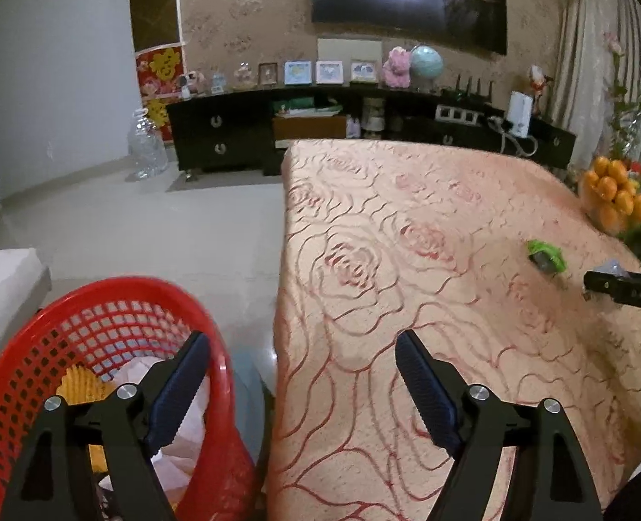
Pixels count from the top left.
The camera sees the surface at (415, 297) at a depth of 9.5 in.
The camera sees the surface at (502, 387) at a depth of 6.6 in.
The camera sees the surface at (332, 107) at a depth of 49.4 in.
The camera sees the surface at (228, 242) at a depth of 38.2 in.
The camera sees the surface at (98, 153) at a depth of 61.4 in.
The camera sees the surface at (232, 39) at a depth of 48.3 in.
